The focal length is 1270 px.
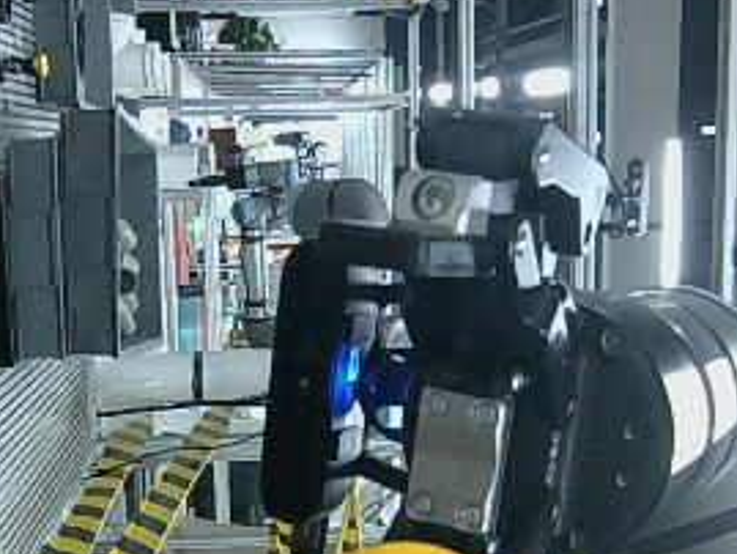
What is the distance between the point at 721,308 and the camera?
471mm

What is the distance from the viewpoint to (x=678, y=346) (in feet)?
1.181

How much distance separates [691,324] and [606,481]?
0.107 m

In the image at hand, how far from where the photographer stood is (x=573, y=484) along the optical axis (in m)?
0.325

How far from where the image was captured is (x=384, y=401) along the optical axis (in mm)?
374

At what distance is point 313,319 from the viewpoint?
36.7 centimetres

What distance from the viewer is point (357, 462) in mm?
366

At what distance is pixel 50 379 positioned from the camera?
2.410m

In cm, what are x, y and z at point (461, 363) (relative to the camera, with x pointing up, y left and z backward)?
(-2.0, -2.1, -28.8)

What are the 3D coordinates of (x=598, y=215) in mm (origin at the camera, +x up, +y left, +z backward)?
(14, -53, -298)

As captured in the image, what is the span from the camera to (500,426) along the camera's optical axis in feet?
0.917

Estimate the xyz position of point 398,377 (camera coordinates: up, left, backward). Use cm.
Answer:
(-2.9, -0.9, -37.2)

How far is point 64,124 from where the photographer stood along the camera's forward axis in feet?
6.882
